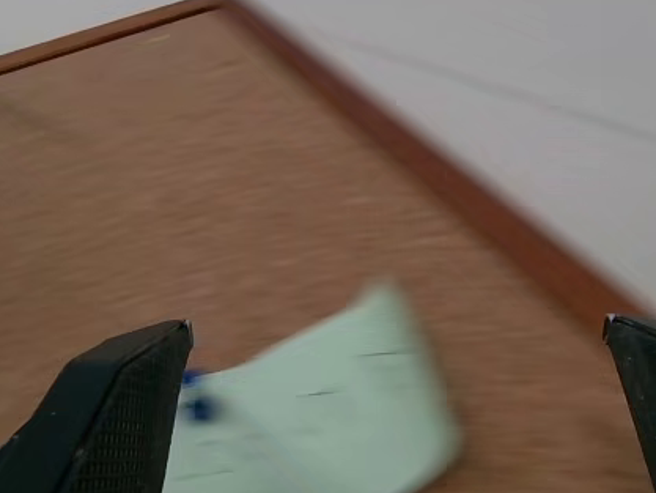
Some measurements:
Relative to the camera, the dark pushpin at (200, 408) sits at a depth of 6.0in.
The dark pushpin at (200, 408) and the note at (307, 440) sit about 1.1in from each other.
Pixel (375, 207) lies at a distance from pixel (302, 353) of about 2.4in.
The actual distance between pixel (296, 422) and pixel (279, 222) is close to 2.9in.
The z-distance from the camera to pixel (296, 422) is 5.7in.
